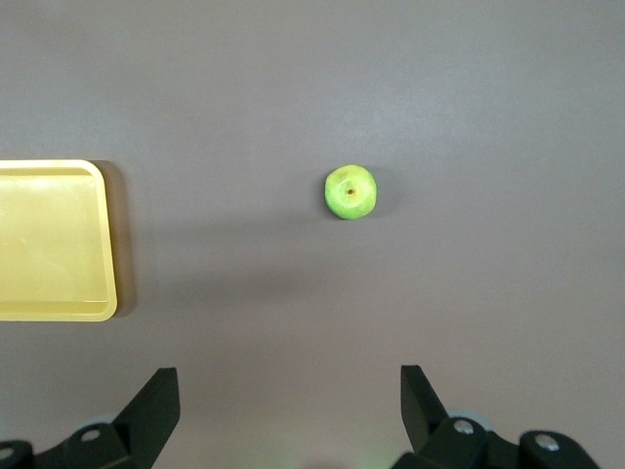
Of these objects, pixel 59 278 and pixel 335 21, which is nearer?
pixel 335 21

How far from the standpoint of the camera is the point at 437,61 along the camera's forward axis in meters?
0.55

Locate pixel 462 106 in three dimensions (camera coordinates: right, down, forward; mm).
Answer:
(219, -191, 556)

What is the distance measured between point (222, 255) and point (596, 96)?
24.13 inches

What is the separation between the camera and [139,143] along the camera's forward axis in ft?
1.94

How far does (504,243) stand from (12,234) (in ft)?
2.64

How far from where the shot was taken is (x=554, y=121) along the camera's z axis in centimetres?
55.3

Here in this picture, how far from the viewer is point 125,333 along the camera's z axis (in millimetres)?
657

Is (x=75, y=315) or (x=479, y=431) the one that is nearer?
(x=479, y=431)

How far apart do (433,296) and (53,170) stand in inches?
25.04

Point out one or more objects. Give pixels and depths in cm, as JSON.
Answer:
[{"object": "apple", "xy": [352, 191], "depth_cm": 52.7}]

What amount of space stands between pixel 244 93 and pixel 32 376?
0.64m

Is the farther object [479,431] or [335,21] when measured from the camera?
[335,21]

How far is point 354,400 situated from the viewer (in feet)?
2.16

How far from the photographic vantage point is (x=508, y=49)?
0.54m

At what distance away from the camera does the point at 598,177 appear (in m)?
0.56

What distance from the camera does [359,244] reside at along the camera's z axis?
0.60 m

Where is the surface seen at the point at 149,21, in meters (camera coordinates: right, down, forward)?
(-0.245, -0.320, 0.557)
